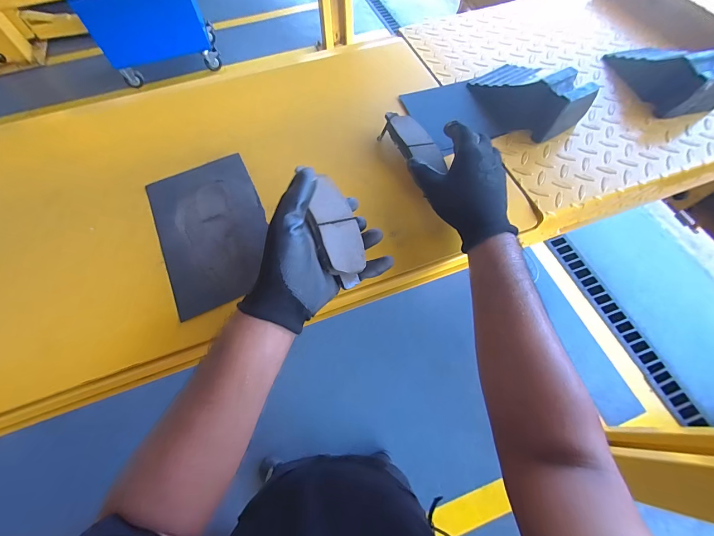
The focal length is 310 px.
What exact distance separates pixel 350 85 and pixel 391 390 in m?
1.201

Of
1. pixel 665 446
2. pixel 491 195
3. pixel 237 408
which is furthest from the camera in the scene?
pixel 665 446

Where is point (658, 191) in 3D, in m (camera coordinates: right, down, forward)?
(0.468, -0.118, 0.488)

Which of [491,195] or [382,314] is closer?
[491,195]

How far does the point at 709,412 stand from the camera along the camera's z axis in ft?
4.625

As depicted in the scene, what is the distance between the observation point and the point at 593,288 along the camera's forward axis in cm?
157.0

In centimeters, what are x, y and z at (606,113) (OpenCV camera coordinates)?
(40.4, -25.0, 50.9)

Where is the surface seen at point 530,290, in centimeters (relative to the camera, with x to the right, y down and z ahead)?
(17.6, 2.3, 31.9)

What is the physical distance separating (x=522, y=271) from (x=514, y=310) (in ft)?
0.146

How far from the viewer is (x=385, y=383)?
1392 mm

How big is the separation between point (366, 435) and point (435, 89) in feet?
4.314

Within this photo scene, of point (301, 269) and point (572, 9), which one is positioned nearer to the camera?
point (301, 269)

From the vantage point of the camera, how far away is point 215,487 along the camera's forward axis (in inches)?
11.36

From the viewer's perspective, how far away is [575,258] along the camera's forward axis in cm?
162.5

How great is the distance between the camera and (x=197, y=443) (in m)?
0.270

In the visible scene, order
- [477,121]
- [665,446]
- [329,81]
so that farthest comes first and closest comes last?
1. [665,446]
2. [329,81]
3. [477,121]

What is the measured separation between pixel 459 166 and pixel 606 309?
5.302 ft

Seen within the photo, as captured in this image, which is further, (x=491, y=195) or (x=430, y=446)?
(x=430, y=446)

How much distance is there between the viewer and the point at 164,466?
260 mm

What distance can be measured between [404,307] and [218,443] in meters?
1.192

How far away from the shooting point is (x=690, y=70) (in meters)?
0.462

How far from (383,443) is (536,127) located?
128.4cm

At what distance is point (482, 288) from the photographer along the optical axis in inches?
13.48
